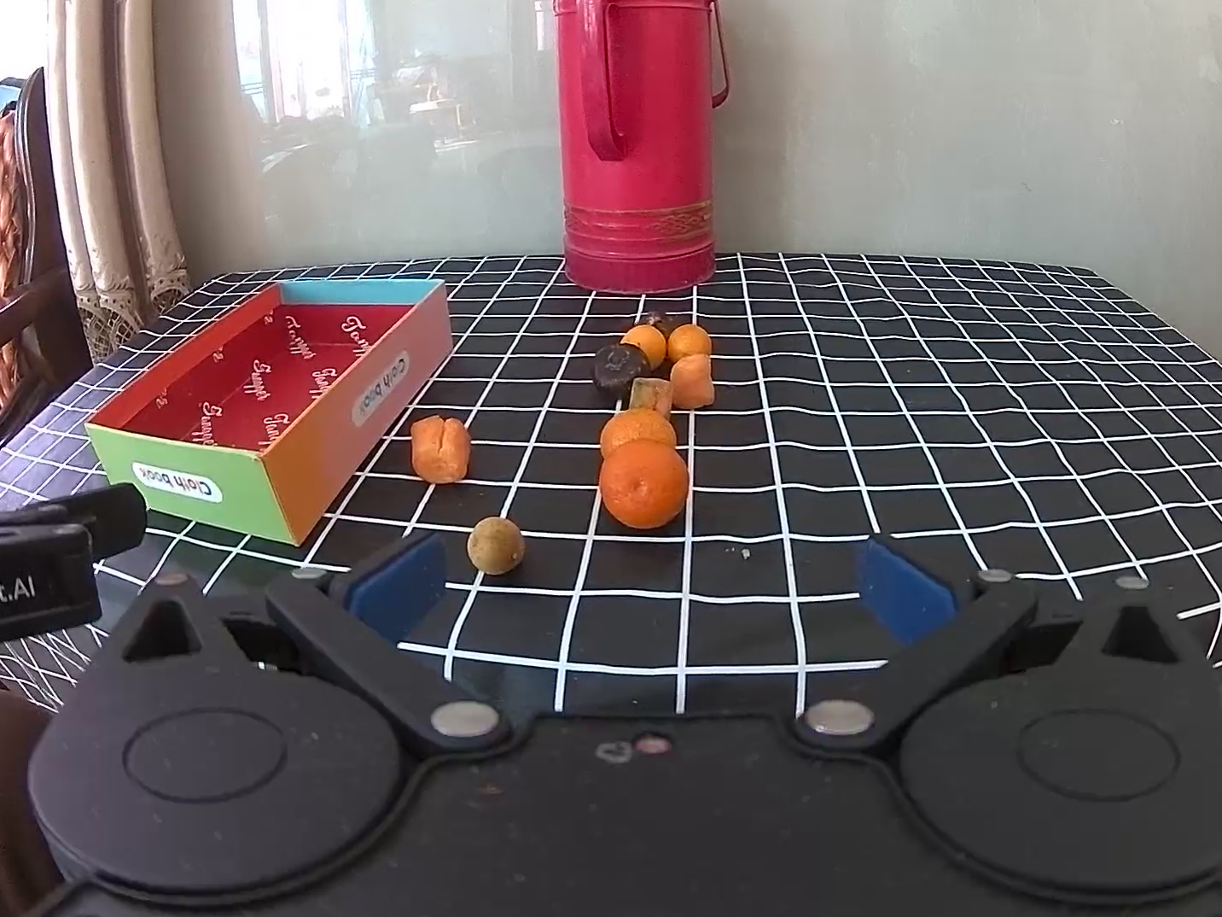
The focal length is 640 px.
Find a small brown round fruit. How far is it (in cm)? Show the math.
Pixel: (496, 546)
Edge pixels: (466, 546), (525, 546)
Size in pixels = 525 - 466 = 59 px
Real size ~ 2.5 cm
Depth = focal length * real size / size in pixels = 640 * 2.5 / 59 = 27.1 cm
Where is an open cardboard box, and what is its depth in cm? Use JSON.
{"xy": [201, 482], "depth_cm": 25.9}
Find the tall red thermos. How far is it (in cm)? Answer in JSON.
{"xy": [641, 107], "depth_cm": 48.6}
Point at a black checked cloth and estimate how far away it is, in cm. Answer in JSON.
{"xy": [969, 405], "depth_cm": 38.2}
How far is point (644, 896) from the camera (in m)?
0.035
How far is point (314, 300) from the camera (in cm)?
45.9
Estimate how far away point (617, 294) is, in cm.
56.4
